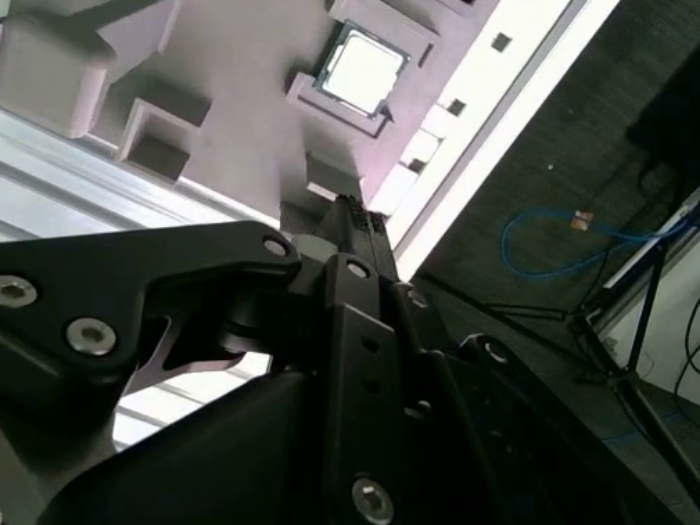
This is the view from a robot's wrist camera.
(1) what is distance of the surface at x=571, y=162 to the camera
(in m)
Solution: approx. 1.260 m
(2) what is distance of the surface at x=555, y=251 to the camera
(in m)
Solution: approx. 1.381 m
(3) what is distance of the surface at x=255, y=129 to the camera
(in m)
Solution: approx. 0.308 m
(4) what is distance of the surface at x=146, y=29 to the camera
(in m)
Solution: approx. 0.233 m
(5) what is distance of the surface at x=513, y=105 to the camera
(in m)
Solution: approx. 0.319 m
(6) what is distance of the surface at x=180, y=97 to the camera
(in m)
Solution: approx. 0.287 m
